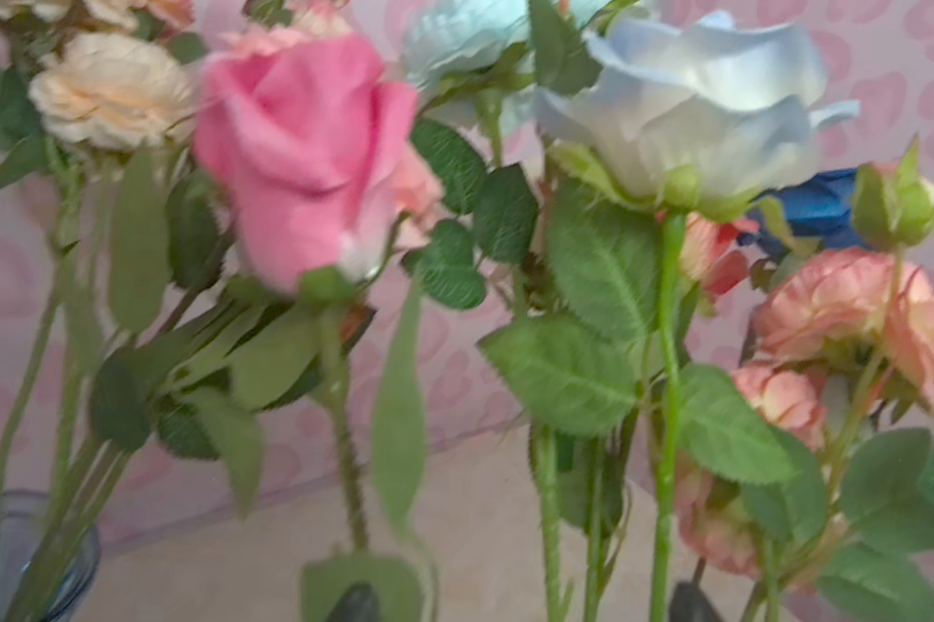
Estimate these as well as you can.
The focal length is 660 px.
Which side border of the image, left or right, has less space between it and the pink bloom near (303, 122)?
left
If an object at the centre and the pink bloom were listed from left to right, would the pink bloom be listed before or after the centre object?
before
